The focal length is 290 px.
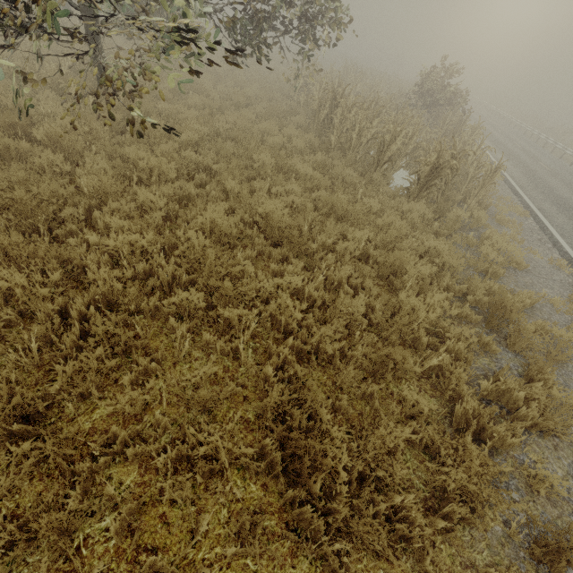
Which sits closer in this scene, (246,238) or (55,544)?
(55,544)

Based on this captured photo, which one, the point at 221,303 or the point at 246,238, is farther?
the point at 246,238

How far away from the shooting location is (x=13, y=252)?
132 inches

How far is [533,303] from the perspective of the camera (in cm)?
566

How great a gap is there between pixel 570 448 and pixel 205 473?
4.42 metres

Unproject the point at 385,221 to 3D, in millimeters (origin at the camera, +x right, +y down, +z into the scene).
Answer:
(2145, -1407, 6211)

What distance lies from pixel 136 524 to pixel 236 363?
1.71 meters

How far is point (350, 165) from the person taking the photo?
348 inches

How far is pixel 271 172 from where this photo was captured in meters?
7.28

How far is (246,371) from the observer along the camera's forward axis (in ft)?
11.6

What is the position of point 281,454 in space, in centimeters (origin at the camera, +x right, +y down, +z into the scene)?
(-5, 162, 277)

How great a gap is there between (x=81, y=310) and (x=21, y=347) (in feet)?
2.11

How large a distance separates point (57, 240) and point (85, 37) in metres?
3.11

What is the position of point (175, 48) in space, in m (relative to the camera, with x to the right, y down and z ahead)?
(-1.62, -3.45, 4.16)

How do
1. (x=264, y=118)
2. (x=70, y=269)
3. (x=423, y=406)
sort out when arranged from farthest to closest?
(x=264, y=118) > (x=70, y=269) > (x=423, y=406)

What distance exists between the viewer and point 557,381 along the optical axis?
401 cm

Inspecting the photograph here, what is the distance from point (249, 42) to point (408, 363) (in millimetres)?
9090

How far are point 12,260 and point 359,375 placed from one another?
4479 millimetres

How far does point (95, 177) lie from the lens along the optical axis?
15.6 ft

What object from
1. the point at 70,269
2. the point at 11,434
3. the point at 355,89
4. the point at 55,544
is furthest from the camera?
the point at 355,89

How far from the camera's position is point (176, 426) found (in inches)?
115

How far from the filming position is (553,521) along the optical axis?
2916 mm

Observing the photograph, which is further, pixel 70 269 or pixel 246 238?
pixel 246 238
